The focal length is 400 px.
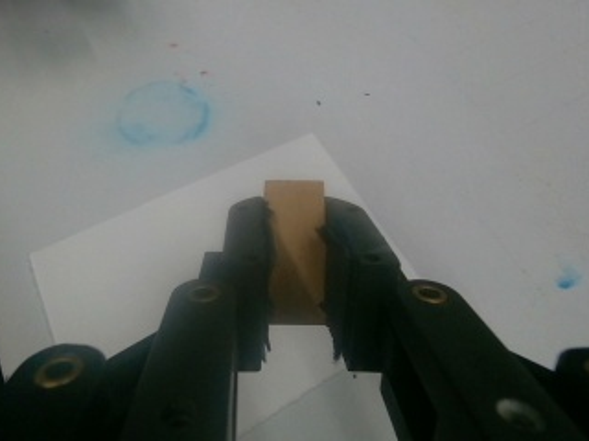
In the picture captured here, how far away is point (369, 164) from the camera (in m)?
0.206

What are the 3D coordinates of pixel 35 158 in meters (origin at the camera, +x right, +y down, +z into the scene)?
(-0.128, -0.031, 0.187)

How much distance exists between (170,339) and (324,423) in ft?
0.364

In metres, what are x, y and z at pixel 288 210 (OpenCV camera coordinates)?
(-0.002, -0.003, 0.101)

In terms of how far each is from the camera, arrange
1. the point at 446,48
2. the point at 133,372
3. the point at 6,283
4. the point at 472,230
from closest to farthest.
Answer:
the point at 133,372
the point at 6,283
the point at 472,230
the point at 446,48

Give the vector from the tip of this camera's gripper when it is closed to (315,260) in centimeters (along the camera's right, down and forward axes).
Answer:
(0.6, 0.3, -1.6)

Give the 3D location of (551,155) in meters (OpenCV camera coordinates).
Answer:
(0.134, -0.034, 0.221)

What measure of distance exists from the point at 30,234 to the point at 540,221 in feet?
0.782

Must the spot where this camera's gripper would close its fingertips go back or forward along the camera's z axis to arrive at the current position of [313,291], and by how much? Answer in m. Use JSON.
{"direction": "back", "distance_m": 0.017}

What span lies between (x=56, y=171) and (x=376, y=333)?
17.4 centimetres

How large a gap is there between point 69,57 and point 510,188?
24.9cm

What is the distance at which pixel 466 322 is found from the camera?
0.221 feet

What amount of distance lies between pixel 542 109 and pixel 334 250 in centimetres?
20.7

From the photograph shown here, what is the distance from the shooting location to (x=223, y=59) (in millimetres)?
230

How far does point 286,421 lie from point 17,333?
0.367 feet

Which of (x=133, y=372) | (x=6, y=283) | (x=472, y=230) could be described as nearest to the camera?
(x=133, y=372)

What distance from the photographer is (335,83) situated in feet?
0.751

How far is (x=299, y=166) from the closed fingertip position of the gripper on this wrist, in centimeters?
9.4

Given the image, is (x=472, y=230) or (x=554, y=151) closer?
(x=472, y=230)

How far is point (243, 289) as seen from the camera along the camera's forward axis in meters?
0.078

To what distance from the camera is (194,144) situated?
0.201m

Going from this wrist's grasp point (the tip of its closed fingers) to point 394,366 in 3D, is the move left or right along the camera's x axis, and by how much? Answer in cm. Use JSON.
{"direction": "right", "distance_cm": 1.9}

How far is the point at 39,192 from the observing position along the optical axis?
179 mm

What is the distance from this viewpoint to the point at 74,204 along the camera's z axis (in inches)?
7.01

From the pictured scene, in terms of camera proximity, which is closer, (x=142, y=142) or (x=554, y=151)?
(x=142, y=142)

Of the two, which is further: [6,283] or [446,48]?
[446,48]

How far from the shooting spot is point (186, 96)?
21.4 centimetres
